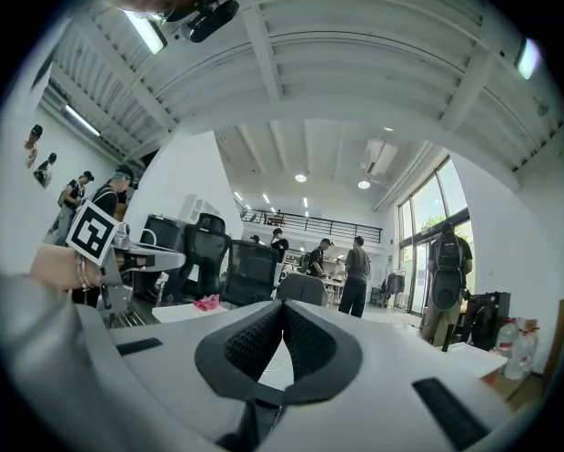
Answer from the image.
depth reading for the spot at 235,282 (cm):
125
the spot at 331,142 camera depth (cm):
488
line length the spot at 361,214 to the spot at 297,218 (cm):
332
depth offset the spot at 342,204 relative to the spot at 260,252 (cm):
537
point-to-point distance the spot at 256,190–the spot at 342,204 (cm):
452
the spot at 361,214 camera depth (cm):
635
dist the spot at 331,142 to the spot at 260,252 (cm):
560
